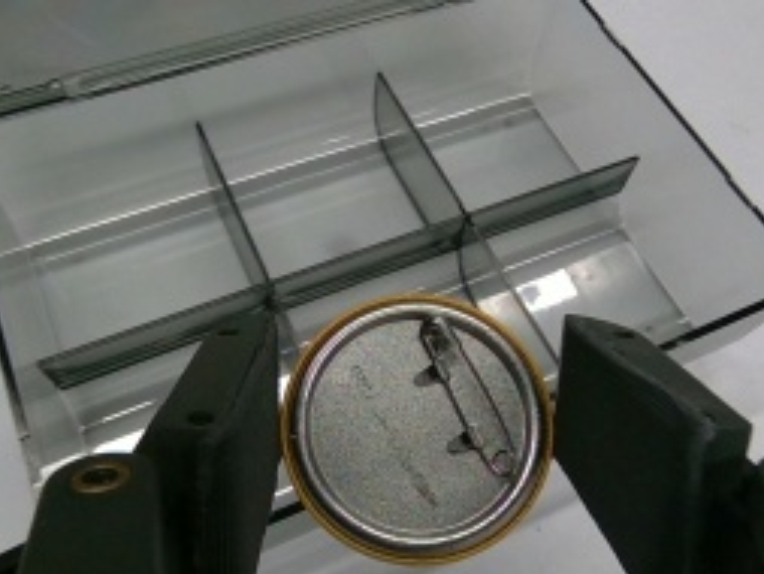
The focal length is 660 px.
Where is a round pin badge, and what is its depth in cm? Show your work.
Position in the image: (418, 433)
Opposite edges: (285, 428), (551, 428)
Apparent span = 551 − 285 = 266 px
Physical span ≈ 4.0 cm
Distance = focal length × physical span ÷ apparent span = 660 × 4.0 ÷ 266 = 9.9 cm
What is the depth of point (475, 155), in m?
0.225
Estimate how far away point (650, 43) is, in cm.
25.4
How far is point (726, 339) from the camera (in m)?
0.171
